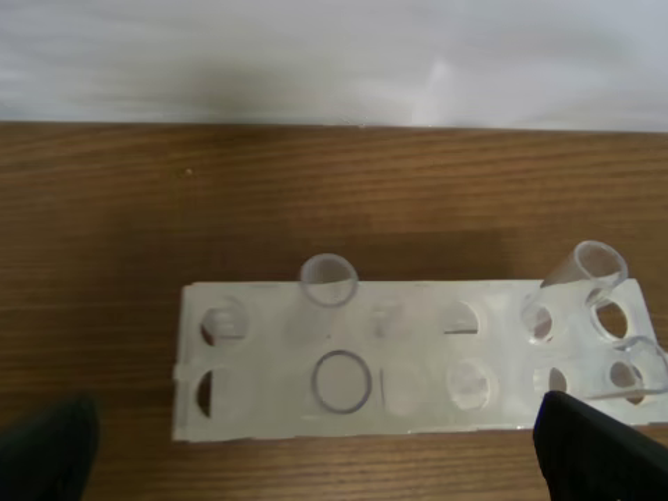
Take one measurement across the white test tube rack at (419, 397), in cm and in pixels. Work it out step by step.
True span ≈ 18.1 cm
Edge pixels: (176, 350), (653, 331)
Span in the image = √((653 - 176)² + (350 - 331)²) = 477 px
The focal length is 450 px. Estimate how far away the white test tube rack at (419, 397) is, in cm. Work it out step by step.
Depth = focal length × true span / span in the image = 450 × 18.1 / 477 = 17.1 cm
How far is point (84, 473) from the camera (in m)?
0.095
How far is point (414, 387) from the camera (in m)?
0.158
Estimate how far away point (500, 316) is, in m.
0.171
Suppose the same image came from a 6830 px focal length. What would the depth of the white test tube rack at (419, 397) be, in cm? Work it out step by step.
Depth = focal length × true span / span in the image = 6830 × 18.1 / 477 = 259.2 cm
